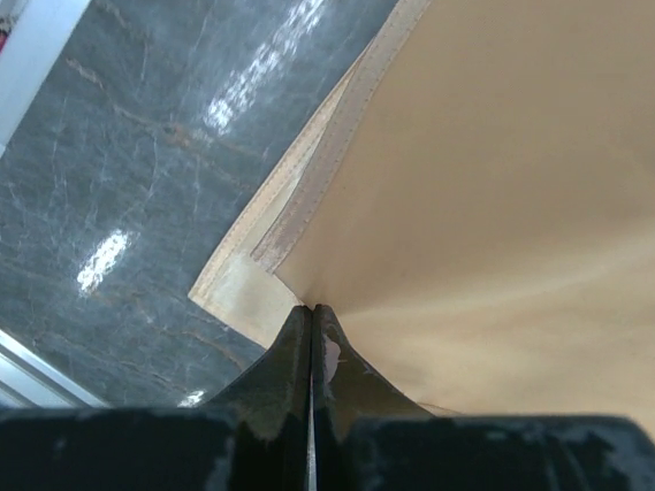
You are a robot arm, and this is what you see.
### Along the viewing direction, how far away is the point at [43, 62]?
20.9 cm from the camera.

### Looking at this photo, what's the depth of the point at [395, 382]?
It's 23.6 cm away.

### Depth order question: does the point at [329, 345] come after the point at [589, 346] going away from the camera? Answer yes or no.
no

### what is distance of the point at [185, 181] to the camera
That's 20.8 cm.

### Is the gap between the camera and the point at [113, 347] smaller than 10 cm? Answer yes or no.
no

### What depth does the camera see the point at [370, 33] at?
17.0 cm, roughly.

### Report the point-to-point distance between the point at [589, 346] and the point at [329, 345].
Looks like 16.2 cm.

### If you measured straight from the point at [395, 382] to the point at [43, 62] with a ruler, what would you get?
Straight line: 21.1 cm.

